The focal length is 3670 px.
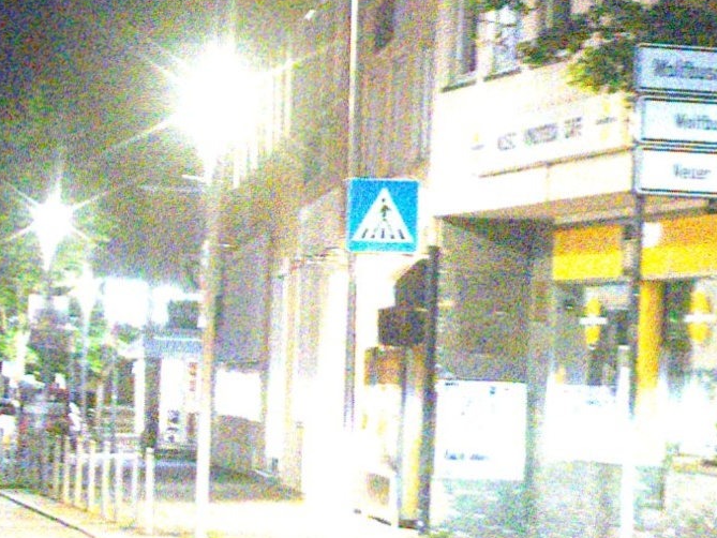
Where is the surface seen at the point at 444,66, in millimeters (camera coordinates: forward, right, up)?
(42619, 988, 2323)

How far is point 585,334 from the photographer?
3825cm

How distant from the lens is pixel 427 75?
149 feet

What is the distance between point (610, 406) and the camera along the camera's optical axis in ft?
128

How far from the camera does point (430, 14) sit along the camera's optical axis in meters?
43.0

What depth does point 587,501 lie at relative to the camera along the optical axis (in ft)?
125

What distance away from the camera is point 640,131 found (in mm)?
32352

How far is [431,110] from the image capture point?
45.3 metres

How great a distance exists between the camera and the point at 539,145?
3570 cm

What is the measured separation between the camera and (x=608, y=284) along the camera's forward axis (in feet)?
126
